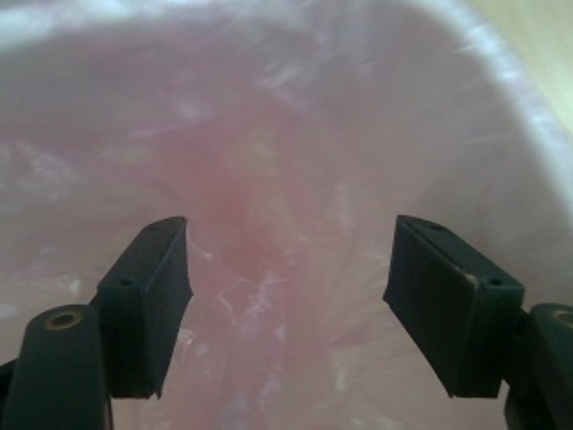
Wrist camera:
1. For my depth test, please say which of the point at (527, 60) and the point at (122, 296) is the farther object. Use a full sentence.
Of the point at (527, 60) and the point at (122, 296), the more remote from the camera is the point at (527, 60).
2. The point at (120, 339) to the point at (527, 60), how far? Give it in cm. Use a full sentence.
As the crow flies, the point at (120, 339) to the point at (527, 60) is 33.8 cm.
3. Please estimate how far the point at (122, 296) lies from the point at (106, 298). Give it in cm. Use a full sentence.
The straight-line distance between the point at (122, 296) and the point at (106, 298) is 0.3 cm.
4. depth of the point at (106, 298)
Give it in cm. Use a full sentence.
The z-distance from the camera to the point at (106, 298) is 6.6 cm.
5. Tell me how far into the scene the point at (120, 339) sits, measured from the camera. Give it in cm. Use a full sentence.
As far as I can tell, the point at (120, 339) is 6.7 cm from the camera.
